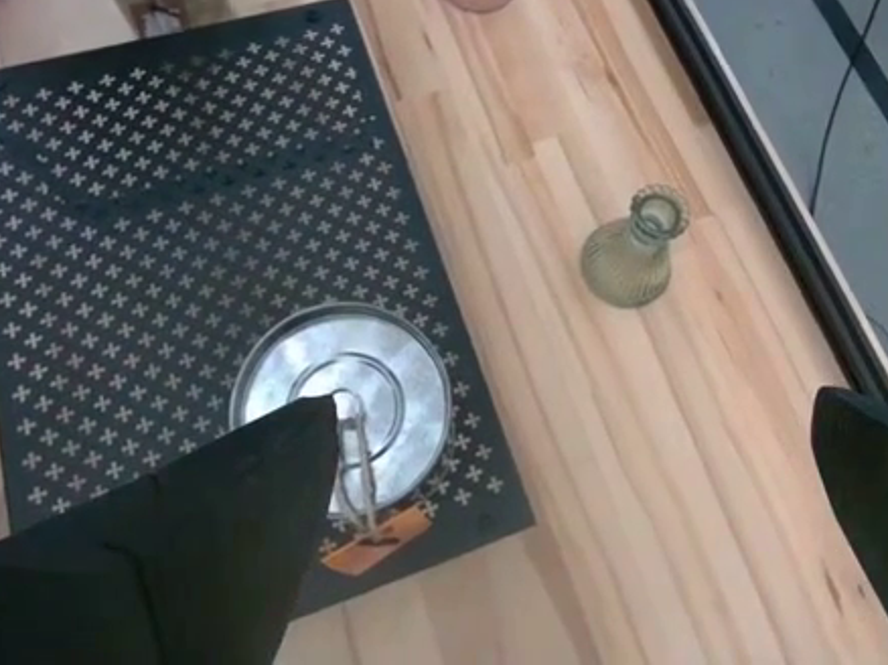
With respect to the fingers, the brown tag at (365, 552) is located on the left.
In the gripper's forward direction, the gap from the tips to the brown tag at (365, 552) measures 85 mm.
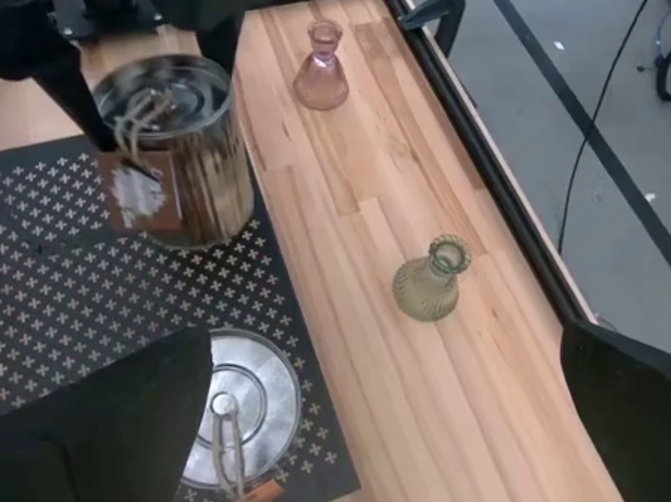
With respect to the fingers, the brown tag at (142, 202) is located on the left.
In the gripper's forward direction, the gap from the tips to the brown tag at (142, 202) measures 159 mm.
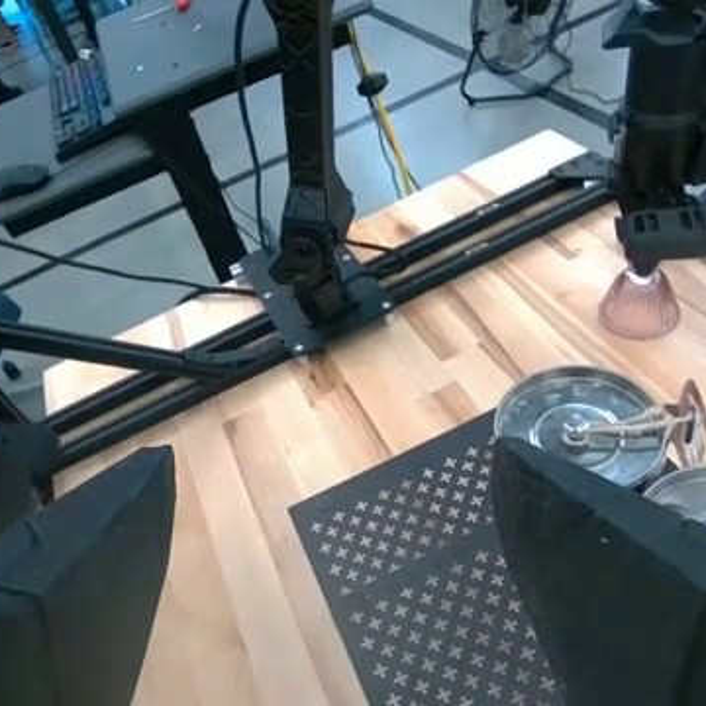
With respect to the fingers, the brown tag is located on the right.
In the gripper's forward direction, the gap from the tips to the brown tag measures 163 mm.
